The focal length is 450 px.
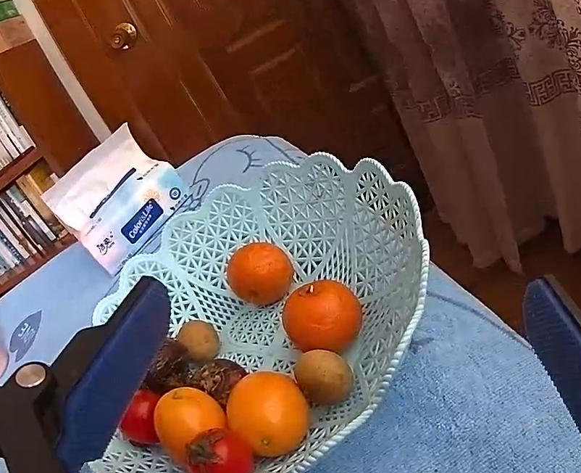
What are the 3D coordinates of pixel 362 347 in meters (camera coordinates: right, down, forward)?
(0.035, 0.058, 0.223)

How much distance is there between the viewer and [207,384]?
222 mm

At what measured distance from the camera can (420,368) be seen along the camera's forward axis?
0.195 metres

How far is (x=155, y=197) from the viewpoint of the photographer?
44.3cm

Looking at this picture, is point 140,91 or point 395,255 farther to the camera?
point 140,91

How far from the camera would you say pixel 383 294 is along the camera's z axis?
0.224 meters

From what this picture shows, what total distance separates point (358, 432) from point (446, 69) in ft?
2.290

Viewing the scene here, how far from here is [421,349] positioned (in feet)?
0.668

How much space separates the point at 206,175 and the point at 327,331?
0.314m

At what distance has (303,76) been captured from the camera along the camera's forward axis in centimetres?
116.3

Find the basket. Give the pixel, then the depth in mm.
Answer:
[348,189], 257 mm

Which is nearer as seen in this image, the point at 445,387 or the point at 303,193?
the point at 445,387

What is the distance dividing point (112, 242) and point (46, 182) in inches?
33.68

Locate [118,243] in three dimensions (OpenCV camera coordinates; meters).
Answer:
(-0.173, 0.012, 0.428)

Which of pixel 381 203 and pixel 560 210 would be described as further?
pixel 560 210

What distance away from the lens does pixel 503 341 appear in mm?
189

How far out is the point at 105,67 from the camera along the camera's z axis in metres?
1.118

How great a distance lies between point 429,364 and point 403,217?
7.2cm
